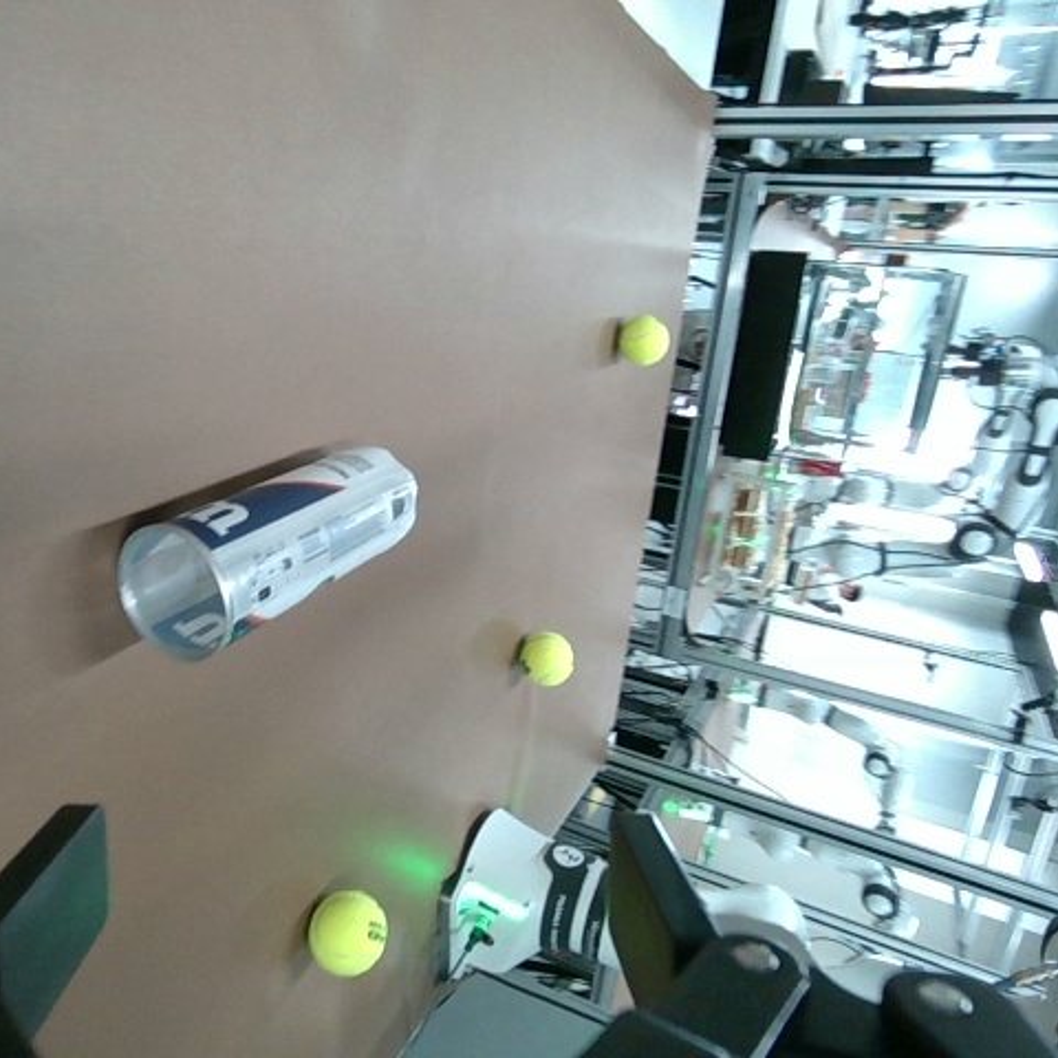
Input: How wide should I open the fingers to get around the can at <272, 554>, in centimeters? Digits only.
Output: 7.0
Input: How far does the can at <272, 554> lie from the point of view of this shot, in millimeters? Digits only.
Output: 458
